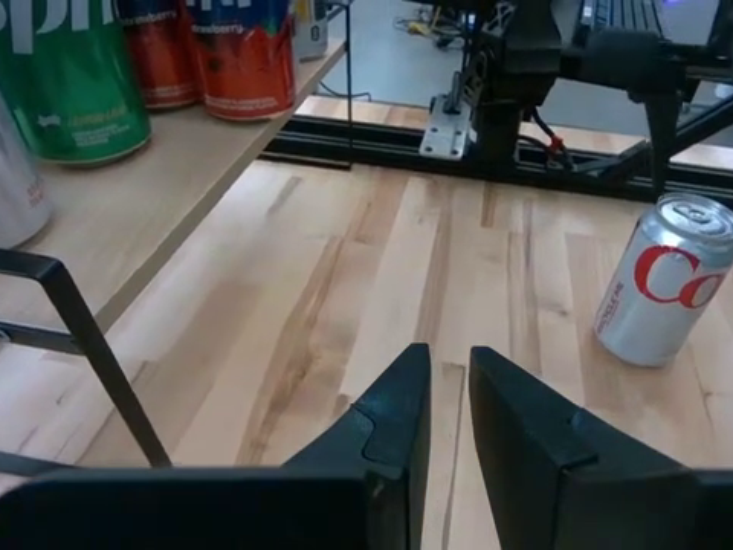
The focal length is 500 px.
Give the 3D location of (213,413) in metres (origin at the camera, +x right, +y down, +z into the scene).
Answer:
(-0.102, 0.093, 0.339)

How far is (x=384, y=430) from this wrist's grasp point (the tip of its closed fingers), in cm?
4.5

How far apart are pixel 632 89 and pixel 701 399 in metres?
0.229

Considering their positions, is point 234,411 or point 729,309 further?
point 729,309

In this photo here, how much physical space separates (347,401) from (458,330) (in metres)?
0.110

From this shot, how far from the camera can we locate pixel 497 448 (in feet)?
0.270

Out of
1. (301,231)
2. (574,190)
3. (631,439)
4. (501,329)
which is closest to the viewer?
(631,439)

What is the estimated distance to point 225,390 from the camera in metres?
0.353

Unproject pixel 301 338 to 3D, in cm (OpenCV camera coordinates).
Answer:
(-4.9, 4.9, 38.9)

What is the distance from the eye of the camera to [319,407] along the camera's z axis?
1.124 ft

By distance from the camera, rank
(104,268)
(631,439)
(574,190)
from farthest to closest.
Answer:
(574,190)
(104,268)
(631,439)

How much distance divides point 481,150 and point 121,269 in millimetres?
432

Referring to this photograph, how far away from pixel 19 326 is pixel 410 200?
0.396m

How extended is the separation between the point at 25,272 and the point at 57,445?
0.199m

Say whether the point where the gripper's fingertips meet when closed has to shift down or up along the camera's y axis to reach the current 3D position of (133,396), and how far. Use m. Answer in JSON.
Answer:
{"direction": "down", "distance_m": 0.036}

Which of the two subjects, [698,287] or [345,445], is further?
[698,287]

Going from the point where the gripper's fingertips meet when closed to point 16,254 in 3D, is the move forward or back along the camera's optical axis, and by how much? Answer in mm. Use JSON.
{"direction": "forward", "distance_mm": 73}

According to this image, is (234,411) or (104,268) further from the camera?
(234,411)

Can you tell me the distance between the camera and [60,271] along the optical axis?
181 mm

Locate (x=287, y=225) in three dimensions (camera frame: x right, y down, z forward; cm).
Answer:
(-7.7, -4.9, 50.2)

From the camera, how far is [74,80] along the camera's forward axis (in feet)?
0.853

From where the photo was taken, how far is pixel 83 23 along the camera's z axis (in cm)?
24.9

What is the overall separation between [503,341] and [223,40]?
28.7 cm

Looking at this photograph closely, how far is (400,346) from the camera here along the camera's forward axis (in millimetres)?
384

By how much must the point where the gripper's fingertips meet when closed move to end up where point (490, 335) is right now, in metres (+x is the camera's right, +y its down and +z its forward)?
(0.082, 0.028, 0.283)

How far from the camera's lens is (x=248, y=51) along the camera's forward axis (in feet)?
1.013

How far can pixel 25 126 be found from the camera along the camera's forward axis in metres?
0.273
